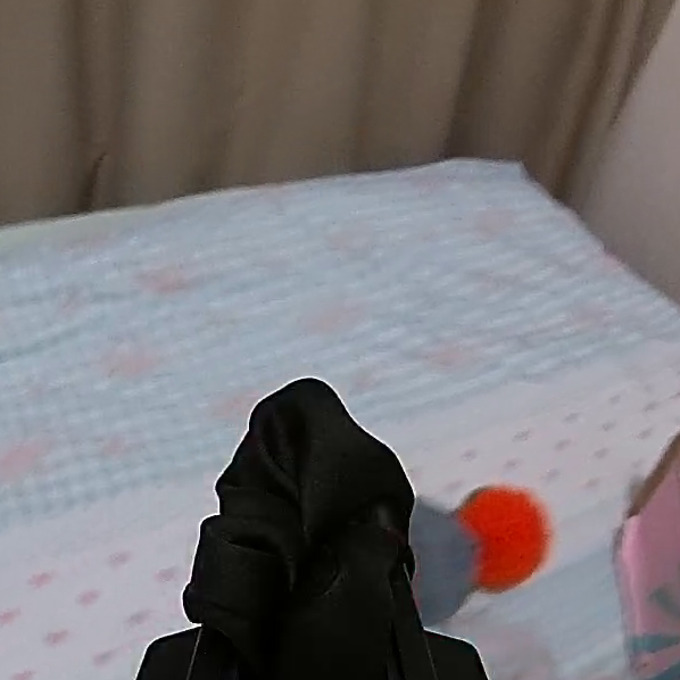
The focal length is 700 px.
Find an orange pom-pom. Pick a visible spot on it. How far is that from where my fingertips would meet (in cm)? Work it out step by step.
Where the fingertips would meet: pixel (309, 594), depth ~ 13.1 cm
Orange pom-pom: pixel (512, 525), depth ~ 50.3 cm
Ahead = object depth - fingertip depth = 50.3 - 13.1 = 37.2 cm
Right of the fingertips ~ 15.1 cm
Down from the fingertips ~ 5.0 cm
Total distance = sqrt(ahead**2 + right**2 + down**2) = sqrt(37.2**2 + 15.1**2 + 5.0**2) = 40.5 cm
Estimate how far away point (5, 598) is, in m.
0.479
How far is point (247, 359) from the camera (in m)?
0.655
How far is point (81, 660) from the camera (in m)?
0.457
